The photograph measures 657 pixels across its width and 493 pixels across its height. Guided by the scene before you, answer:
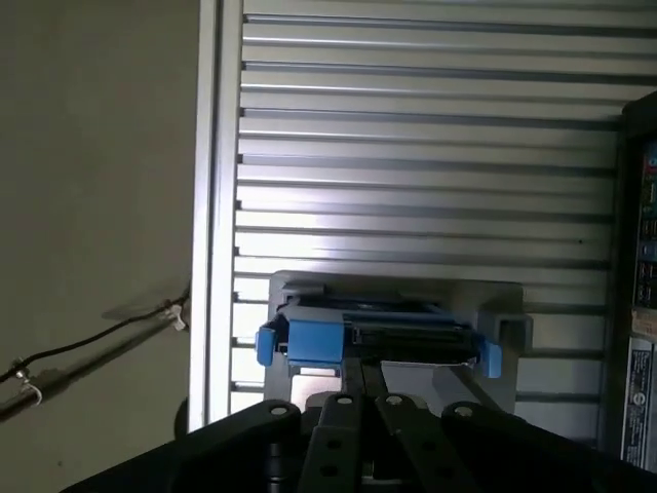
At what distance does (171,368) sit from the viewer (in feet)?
3.89

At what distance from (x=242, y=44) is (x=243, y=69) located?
0.02m

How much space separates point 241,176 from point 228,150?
0.085 feet

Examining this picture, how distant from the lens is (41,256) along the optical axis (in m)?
1.20

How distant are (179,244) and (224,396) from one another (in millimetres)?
904

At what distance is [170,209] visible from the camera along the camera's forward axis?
1181mm

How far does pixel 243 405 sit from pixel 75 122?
118.9 cm

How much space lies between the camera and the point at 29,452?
1.19 m

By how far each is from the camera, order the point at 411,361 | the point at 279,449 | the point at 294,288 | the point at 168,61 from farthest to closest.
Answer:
the point at 168,61 > the point at 294,288 > the point at 411,361 > the point at 279,449

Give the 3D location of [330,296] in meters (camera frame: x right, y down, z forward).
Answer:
(0.002, 0.037, 0.343)

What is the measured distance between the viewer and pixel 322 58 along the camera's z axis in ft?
1.17

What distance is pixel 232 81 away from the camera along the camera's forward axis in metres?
0.36

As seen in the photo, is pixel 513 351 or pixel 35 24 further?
pixel 35 24

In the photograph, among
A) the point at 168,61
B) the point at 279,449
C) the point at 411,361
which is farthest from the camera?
the point at 168,61

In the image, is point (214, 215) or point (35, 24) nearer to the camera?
point (214, 215)

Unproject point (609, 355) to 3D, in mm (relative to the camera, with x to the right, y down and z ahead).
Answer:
(248, 92, 355)

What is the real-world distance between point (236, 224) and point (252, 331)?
0.10 metres

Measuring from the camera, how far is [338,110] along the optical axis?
357 millimetres

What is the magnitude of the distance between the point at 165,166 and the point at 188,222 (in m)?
0.17

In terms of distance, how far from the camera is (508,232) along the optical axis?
0.36 metres

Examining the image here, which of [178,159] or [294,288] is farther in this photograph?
[178,159]

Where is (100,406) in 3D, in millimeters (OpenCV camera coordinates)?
(-674, 455, 1190)

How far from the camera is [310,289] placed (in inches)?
13.23
